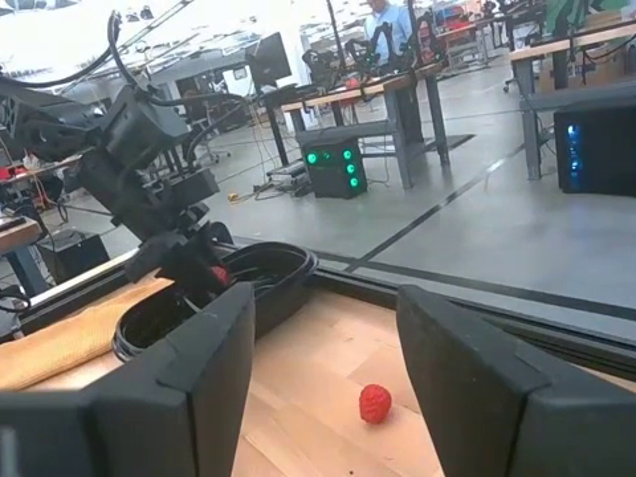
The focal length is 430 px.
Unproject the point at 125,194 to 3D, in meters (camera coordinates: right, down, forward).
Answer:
(-0.207, -0.047, 0.444)

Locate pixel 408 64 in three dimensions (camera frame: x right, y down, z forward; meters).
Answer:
(0.719, -1.394, 3.460)

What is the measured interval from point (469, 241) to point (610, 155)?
873 mm

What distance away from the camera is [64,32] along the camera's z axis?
4114mm

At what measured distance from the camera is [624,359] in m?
0.295

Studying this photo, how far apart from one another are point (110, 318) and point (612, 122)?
2619 millimetres

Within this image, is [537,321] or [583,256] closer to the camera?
[537,321]

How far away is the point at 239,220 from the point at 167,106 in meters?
3.333

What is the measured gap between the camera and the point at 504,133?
13.320 ft

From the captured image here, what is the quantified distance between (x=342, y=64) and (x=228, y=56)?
64.14 inches

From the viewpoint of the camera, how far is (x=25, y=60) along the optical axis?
395.2 centimetres

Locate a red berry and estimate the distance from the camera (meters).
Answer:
(374,403), 0.312 meters

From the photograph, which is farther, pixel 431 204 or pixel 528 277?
pixel 431 204

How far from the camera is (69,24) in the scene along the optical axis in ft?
13.544

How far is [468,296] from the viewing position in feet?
6.193

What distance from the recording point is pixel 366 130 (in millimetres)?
3388

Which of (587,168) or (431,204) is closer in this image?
(587,168)

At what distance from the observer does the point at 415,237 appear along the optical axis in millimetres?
2575
